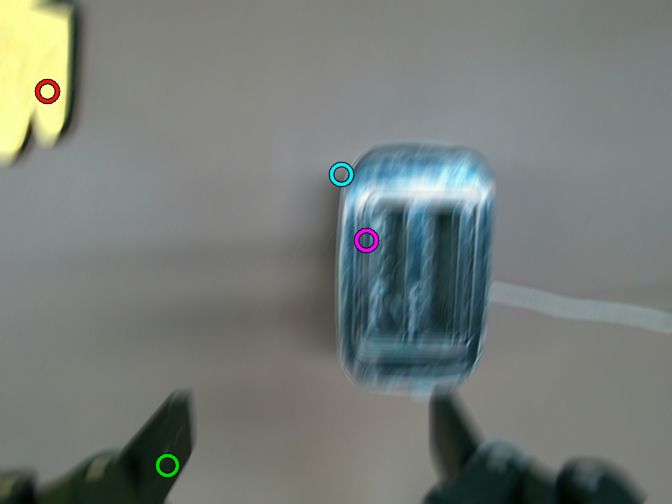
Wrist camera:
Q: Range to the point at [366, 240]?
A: ~40.8 centimeters
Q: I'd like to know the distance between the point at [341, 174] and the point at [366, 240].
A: ~19.6 centimeters
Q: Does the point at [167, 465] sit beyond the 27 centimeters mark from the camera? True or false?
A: false
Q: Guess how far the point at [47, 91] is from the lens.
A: ~55.6 centimeters
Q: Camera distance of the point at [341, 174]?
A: ~57.6 centimeters
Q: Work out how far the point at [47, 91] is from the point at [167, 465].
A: ~62.3 centimeters
